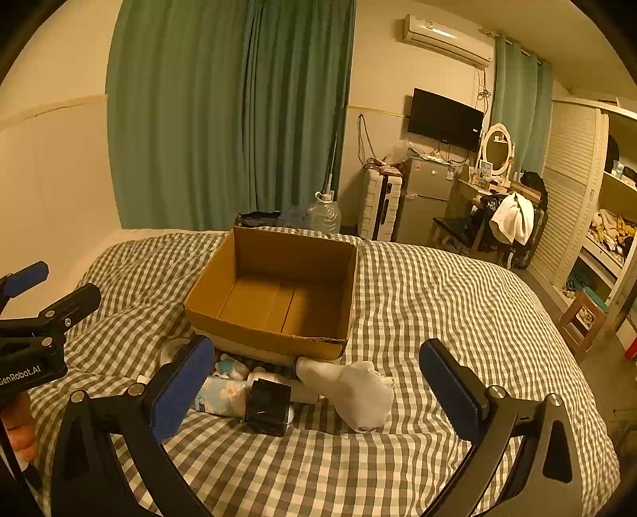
In the comparison between the spot at pixel x=397, y=152 and the floral tissue pack at x=223, y=395, the closer to the camera is the floral tissue pack at x=223, y=395.
Depth comparison of the black jar at x=268, y=405 and the checked duvet at x=438, y=302: the farther is the checked duvet.
From where the picture was taken, the white sock at x=358, y=391 is about 0.23 m away.
From where the picture was taken, the spot at pixel x=348, y=226 is about 2.36 m away.
